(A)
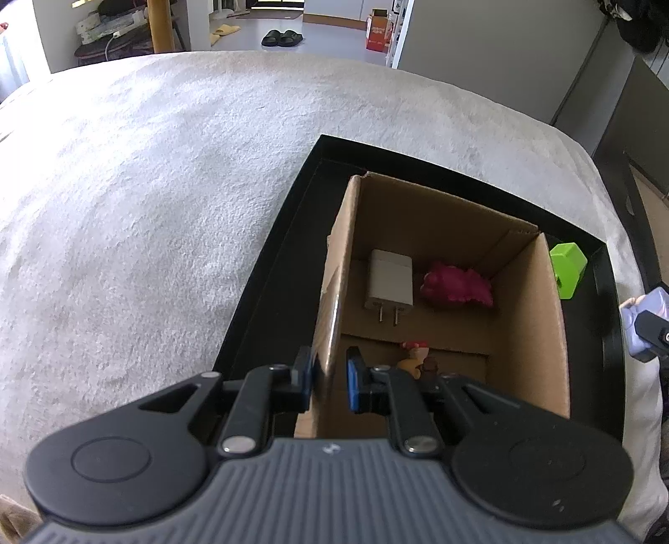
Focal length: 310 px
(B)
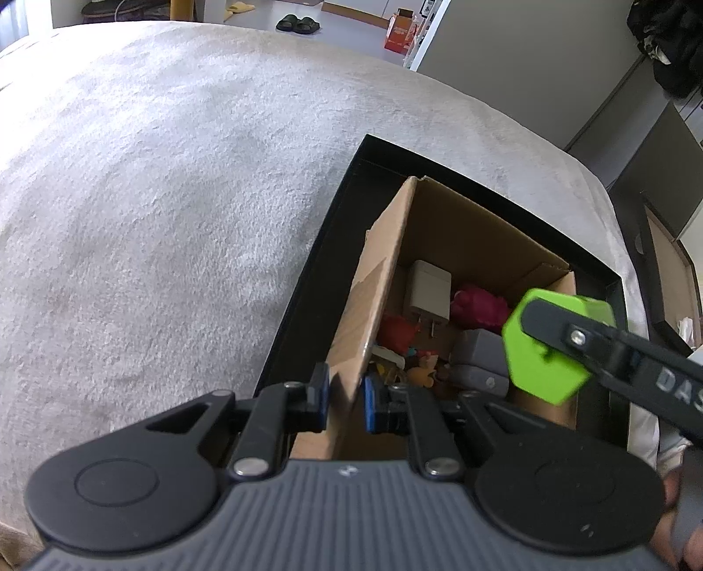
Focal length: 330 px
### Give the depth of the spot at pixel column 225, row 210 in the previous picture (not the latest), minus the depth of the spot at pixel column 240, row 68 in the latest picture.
-113 mm

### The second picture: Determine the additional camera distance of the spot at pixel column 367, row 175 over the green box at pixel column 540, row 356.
~191 mm

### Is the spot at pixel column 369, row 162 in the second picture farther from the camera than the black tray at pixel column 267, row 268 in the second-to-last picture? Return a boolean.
true

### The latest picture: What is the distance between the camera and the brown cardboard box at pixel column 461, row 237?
~222 mm

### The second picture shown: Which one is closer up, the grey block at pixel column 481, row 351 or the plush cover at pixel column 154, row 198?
the grey block

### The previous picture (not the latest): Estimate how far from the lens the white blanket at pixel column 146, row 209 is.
~275 mm

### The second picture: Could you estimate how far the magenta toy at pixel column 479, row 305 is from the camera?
~237 mm

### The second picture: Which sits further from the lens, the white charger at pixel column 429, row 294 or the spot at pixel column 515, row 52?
the spot at pixel column 515, row 52

